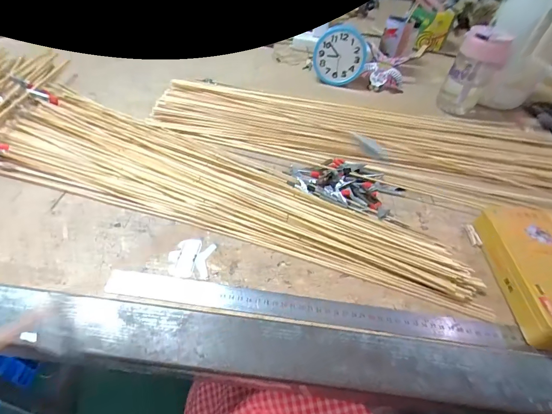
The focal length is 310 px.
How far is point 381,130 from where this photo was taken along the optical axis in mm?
555

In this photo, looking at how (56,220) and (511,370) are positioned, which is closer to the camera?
(511,370)

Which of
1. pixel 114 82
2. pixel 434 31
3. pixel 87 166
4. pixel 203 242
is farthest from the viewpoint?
pixel 434 31

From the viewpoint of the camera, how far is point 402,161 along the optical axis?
0.524 metres

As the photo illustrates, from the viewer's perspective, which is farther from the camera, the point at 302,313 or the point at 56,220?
the point at 56,220

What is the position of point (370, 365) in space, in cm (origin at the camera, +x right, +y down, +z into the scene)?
(9.6, 16.1, 31.2)

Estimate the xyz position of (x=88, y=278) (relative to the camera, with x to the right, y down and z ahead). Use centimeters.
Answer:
(-21.6, 8.2, 35.2)

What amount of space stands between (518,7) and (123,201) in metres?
0.815

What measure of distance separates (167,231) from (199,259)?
6.2 centimetres

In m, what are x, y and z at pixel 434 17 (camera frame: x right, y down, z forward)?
(0.455, -0.542, 0.877)

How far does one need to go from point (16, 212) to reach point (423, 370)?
523mm

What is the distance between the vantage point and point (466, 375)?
311 millimetres

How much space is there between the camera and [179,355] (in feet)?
0.989

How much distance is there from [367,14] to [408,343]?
1147 mm

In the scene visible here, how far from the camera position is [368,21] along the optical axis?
1048mm

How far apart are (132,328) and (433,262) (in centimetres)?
35.0

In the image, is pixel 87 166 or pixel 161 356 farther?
pixel 87 166

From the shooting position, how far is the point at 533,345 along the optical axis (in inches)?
13.19

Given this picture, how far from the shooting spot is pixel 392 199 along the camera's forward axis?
1.565ft

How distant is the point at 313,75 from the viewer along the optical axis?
752 millimetres

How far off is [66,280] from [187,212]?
15.6 cm

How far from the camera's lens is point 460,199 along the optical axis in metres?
0.493

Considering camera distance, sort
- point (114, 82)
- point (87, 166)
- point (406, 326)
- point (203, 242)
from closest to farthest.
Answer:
point (406, 326), point (203, 242), point (87, 166), point (114, 82)
